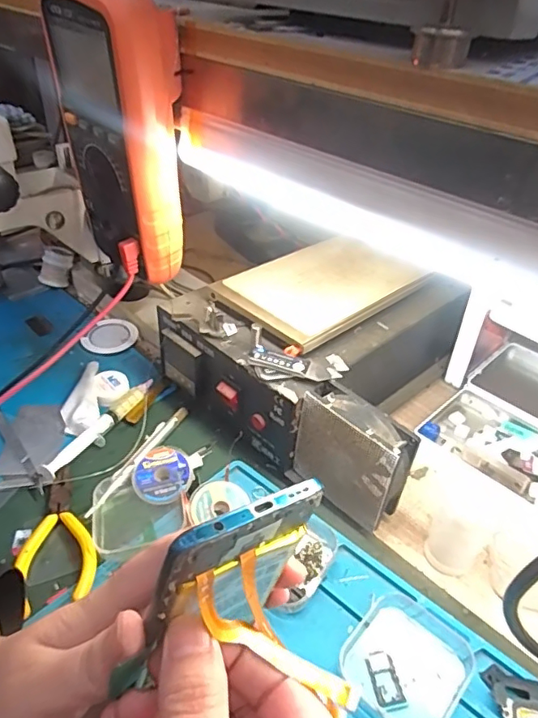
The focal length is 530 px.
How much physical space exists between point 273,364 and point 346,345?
0.236ft

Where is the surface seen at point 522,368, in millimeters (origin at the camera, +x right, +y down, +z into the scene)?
(265, 10, 560)

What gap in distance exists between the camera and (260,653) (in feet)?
0.65

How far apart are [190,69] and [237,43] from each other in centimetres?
5.5

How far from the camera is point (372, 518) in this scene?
1.254ft

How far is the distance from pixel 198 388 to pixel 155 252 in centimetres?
13.0

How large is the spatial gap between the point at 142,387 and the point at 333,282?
19.8cm

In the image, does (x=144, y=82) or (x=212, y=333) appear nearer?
(x=144, y=82)

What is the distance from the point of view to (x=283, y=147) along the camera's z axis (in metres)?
0.30

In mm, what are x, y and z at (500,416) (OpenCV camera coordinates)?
(217, 54, 502)

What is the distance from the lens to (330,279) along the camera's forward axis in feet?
1.57

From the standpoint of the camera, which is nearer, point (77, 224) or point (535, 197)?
point (535, 197)

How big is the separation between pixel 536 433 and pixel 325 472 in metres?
0.21

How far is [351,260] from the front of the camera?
504 mm

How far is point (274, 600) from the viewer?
0.849 feet

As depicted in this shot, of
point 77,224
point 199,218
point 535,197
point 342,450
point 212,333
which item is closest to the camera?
point 535,197

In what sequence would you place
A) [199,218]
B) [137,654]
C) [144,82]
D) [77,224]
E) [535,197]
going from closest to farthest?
[137,654]
[535,197]
[144,82]
[77,224]
[199,218]

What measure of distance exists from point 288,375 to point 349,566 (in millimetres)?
138

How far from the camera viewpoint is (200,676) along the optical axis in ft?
0.58

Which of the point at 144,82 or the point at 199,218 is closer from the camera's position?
the point at 144,82

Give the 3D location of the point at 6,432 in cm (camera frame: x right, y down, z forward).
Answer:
(-21.7, 6.1, 44.3)

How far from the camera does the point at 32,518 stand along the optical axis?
1.274 feet

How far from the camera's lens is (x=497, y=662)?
0.32m
